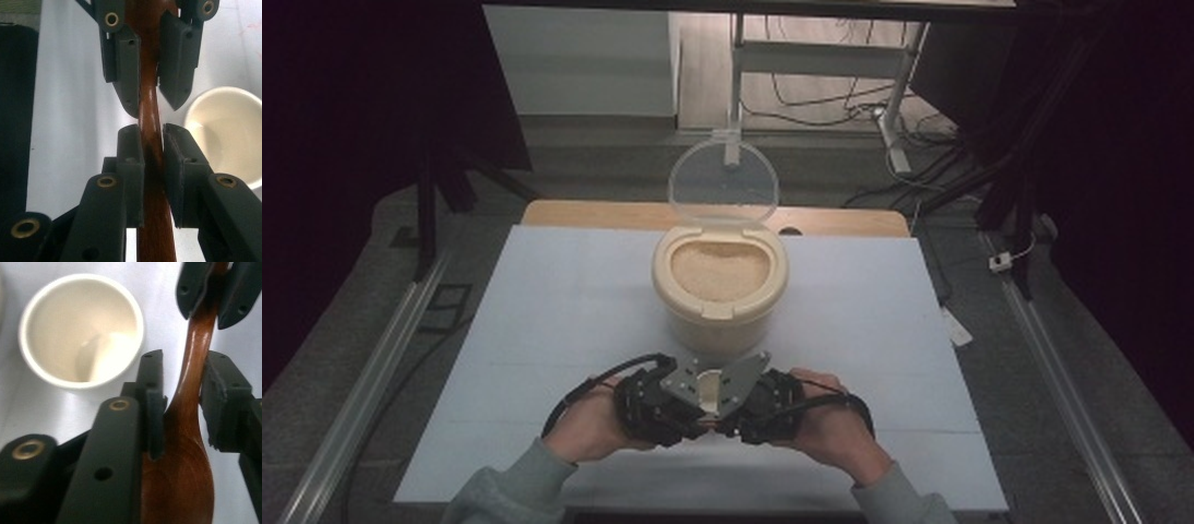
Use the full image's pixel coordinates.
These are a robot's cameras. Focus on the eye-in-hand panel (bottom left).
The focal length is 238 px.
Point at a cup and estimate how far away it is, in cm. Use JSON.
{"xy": [81, 330], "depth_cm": 16.5}
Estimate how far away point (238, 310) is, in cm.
9.6
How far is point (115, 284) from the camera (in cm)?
12.5
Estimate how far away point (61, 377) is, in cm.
13.1
